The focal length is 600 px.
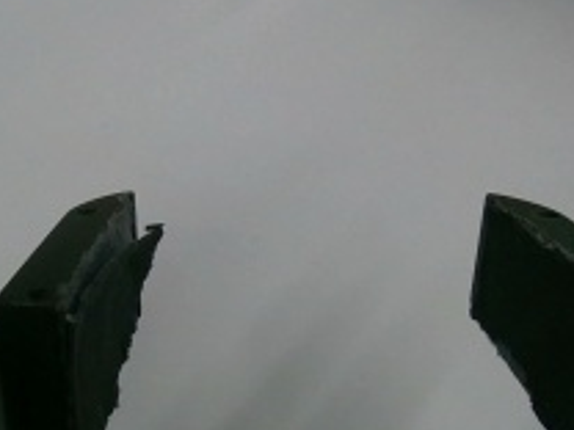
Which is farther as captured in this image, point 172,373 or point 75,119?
point 75,119

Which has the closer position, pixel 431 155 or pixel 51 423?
pixel 51 423

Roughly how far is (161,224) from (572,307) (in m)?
0.14

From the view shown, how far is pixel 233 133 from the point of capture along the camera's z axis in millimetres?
233

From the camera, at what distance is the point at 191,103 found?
0.783ft

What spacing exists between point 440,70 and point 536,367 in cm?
20.1

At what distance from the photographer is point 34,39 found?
0.25 metres

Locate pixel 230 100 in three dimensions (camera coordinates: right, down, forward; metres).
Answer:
(-0.023, -0.047, 0.242)

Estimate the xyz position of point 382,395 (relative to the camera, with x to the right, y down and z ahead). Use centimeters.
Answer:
(2.8, 5.4, 18.2)

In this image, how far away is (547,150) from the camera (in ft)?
0.81

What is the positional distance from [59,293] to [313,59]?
210 mm

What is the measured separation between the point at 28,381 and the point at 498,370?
15.7cm

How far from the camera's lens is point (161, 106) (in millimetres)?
236

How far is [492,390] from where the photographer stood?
0.19 meters

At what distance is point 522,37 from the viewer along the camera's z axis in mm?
284

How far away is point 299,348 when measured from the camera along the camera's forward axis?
0.613 ft

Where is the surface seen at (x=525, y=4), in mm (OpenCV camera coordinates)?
(118, -105, 299)

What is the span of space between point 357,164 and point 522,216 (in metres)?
0.14

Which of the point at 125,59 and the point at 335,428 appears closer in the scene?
the point at 335,428

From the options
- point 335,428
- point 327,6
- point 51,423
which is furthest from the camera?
point 327,6

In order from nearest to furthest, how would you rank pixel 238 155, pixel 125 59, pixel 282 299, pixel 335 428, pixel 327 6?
pixel 335 428
pixel 282 299
pixel 238 155
pixel 125 59
pixel 327 6

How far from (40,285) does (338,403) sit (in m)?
0.13

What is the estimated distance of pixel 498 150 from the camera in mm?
243
